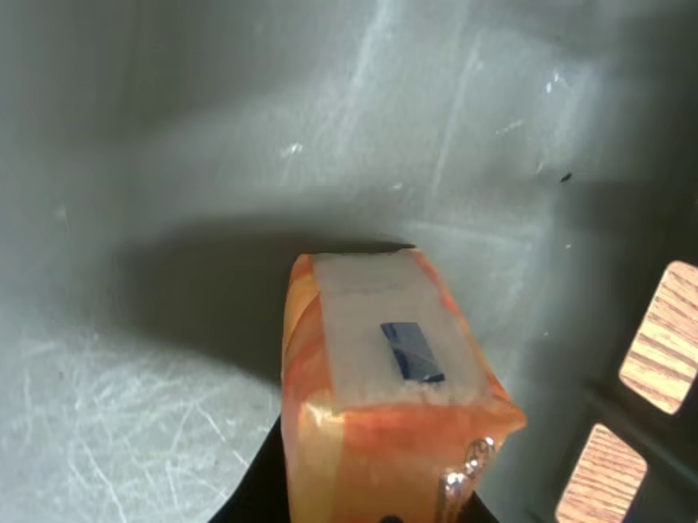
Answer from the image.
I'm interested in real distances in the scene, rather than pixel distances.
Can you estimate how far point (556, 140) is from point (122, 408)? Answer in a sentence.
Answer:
It comes to 4.1 inches.
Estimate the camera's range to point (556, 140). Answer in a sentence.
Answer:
Point (556, 140) sits about 3.7 inches away.
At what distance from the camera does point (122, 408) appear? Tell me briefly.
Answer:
3.8 inches.
